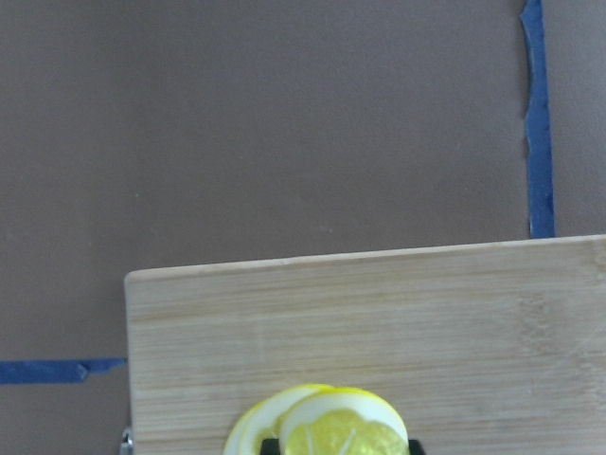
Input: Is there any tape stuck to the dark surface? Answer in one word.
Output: Yes
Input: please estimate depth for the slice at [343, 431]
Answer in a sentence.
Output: The slice at [343, 431] sits about 132 mm away.
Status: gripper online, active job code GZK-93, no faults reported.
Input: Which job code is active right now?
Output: The active job code is GZK-93.
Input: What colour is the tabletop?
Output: The tabletop is a dark brownish grey.
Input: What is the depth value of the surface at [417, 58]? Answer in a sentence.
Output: The depth is 187 mm.
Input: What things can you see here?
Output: I can see a light wooden board, some yellow lemon-like slices, strips of blue tape, a dark tabletop and what look like dark gripper tips at the bottom edge.
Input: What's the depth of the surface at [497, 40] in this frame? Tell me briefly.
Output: Roughly 186 mm from the viewpoint.
